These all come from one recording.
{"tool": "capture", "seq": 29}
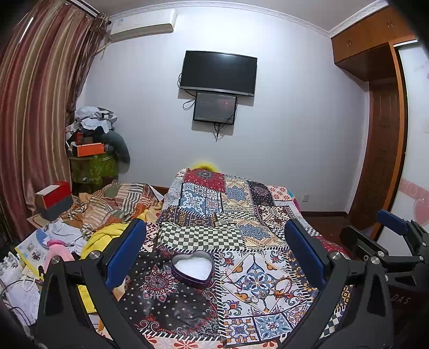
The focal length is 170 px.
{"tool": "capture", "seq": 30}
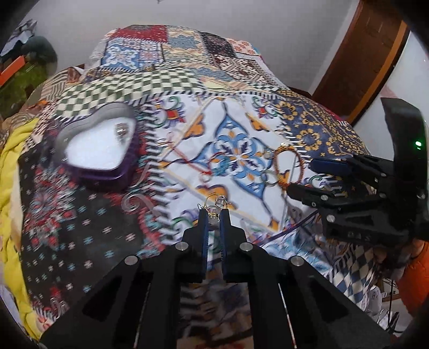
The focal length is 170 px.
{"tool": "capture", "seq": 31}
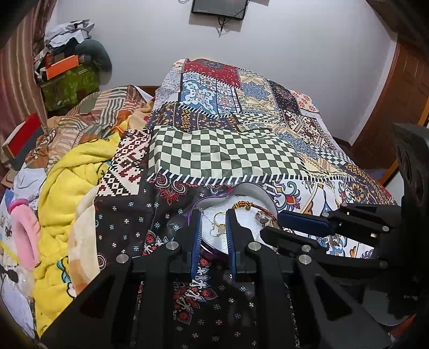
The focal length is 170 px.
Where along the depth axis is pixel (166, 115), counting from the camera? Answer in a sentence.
It's 38cm away.
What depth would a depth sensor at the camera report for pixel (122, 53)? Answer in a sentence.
I'd say 98cm.
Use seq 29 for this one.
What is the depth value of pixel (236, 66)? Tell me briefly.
Estimated at 136cm.
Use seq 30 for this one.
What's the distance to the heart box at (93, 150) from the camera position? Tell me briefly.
About 13cm.
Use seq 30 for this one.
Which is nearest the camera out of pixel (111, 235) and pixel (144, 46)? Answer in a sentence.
The closer one is pixel (111, 235).
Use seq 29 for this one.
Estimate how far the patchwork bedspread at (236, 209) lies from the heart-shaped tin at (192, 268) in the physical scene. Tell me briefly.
Around 48cm, point to point.
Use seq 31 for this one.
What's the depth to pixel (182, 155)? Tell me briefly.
Close to 23cm.
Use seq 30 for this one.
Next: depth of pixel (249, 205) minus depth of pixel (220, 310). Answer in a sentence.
The gap is 7cm.
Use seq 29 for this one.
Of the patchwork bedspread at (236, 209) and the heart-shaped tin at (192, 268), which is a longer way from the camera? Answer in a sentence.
The patchwork bedspread is further away.
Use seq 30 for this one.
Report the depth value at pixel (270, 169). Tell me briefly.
Around 20cm.
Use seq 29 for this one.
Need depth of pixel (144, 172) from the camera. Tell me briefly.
Roughly 173cm from the viewpoint.
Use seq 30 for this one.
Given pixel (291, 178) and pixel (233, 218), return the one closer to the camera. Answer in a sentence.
Pixel (233, 218) is the nearer one.
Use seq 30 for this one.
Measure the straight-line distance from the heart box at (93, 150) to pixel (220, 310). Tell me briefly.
About 17cm, straight-line.
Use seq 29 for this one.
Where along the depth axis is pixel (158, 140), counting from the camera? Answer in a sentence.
It's roughly 163cm from the lens.
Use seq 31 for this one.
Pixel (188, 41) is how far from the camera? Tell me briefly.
100cm, roughly.
